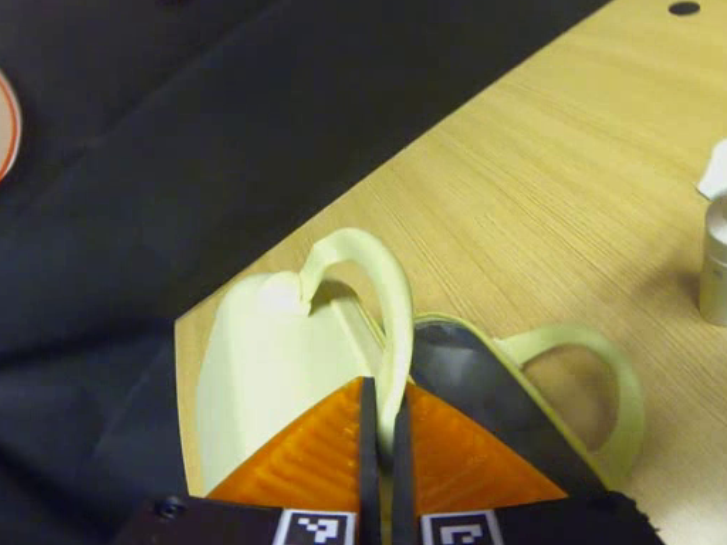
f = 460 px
How far away from the viewer does the surface at [359, 166] sit?
Options: 34.1 centimeters | 19.0 centimeters | 10.6 centimeters | 61.1 centimeters
=> 61.1 centimeters
what's the real distance the surface at [608, 19] to the surface at [497, 98]
Options: 17.3 centimeters | 26.7 centimeters
=> 26.7 centimeters
Compute the norm of the vector from the surface at [697, 39] to the surface at [23, 270].
Options: 279.3 centimeters | 197.7 centimeters | 99.1 centimeters | 139.9 centimeters
=> 99.1 centimeters
How far back from the lens is the surface at [697, 39]?
Options: 41.8 centimeters | 58.8 centimeters | 82.7 centimeters
=> 41.8 centimeters
The surface at [608, 19] — depth?
Options: 11.4 centimeters | 117.0 centimeters | 53.9 centimeters | 24.8 centimeters
=> 53.9 centimeters
